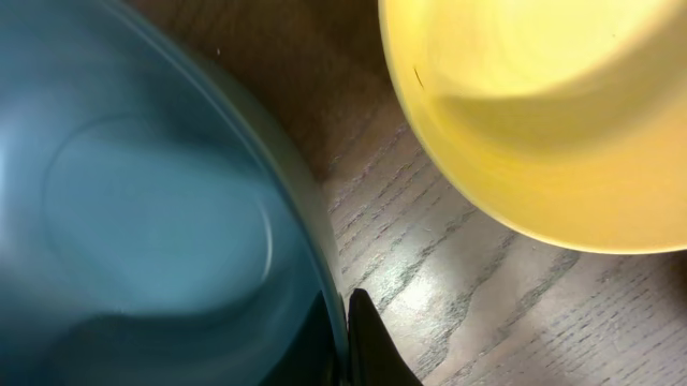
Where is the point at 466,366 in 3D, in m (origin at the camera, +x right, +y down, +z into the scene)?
(0.056, 0.077, 0.153)

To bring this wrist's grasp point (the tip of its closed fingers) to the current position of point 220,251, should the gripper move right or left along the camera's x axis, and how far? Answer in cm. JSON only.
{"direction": "left", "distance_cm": 4.9}

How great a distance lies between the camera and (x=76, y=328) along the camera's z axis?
0.147m

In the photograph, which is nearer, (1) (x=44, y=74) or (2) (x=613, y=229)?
(2) (x=613, y=229)

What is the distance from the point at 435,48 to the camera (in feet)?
0.359

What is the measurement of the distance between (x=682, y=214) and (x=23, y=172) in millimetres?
216

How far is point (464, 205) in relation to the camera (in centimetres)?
12.9

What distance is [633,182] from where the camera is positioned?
98mm

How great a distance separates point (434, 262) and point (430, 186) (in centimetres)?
3.2

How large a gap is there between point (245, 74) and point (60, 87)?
0.224 feet

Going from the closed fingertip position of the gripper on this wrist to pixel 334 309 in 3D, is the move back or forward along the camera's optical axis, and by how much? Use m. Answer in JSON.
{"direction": "back", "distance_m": 0.020}

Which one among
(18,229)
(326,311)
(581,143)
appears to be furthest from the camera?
(18,229)

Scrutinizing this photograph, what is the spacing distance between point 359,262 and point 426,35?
8.4cm

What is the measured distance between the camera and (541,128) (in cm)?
11.4

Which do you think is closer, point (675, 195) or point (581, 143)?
point (675, 195)

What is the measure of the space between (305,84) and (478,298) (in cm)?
10.8

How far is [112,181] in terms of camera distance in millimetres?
137

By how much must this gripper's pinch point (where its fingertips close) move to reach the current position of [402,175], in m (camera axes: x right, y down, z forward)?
(0.022, -0.041, 0.031)

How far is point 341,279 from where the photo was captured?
0.141m

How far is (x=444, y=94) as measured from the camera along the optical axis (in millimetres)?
113

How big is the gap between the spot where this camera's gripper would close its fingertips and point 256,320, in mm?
63

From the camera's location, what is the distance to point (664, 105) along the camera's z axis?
0.106m

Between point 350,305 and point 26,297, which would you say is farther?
point 26,297

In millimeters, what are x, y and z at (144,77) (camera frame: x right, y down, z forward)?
(-67, -39, 119)

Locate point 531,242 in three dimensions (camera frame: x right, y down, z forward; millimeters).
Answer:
(73, 20, 133)

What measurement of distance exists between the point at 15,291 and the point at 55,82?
8.7 centimetres

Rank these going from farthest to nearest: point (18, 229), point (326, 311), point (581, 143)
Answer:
point (18, 229)
point (581, 143)
point (326, 311)
